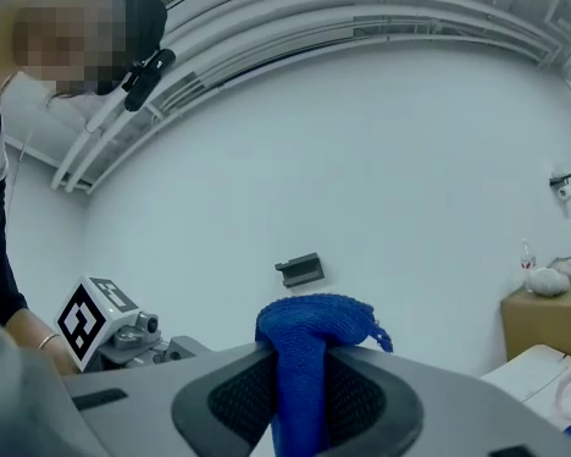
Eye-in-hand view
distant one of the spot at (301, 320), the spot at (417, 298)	spot at (417, 298)
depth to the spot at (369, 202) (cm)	76.6
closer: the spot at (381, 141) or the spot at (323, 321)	spot at (323, 321)
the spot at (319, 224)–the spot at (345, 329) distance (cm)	73.5
